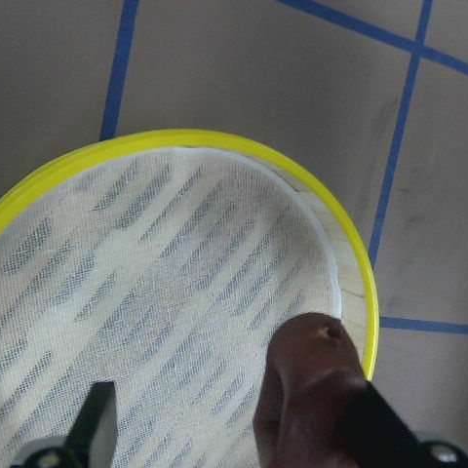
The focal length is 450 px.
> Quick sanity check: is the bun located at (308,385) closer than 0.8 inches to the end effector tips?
Nope.
